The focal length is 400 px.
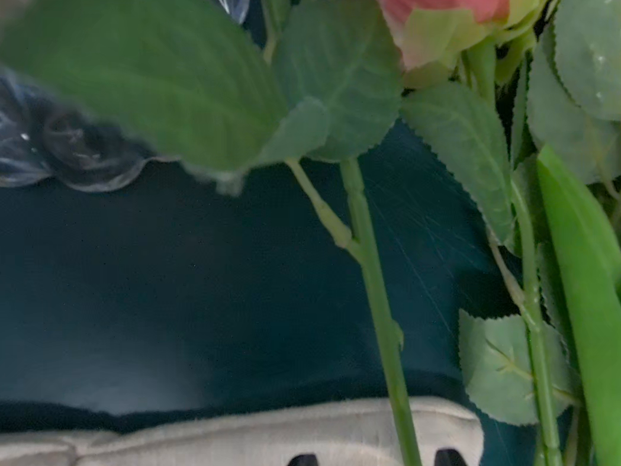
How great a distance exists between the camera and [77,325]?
0.119 meters

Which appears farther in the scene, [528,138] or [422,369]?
[422,369]

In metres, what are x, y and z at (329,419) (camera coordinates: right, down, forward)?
(0.007, 0.054, 0.125)

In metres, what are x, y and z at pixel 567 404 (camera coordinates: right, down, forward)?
(0.089, 0.056, 0.125)

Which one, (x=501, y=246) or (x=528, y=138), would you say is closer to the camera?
(x=528, y=138)

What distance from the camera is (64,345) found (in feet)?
0.390

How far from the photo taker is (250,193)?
125mm

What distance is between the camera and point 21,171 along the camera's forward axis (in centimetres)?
11.2

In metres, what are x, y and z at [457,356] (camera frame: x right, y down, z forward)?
(0.054, 0.042, 0.136)

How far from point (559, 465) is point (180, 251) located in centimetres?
13.8

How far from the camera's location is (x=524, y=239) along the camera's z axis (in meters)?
0.114

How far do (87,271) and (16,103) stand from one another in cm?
4.2

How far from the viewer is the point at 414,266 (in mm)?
133

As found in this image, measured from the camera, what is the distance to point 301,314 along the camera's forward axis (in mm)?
128

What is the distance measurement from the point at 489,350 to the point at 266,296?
73 mm

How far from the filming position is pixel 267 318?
0.126 meters

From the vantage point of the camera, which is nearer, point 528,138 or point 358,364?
point 528,138

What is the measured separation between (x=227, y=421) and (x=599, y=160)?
0.439ft

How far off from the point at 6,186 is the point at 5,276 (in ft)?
0.070

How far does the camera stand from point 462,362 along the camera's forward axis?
13.0cm

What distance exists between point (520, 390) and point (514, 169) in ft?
0.227
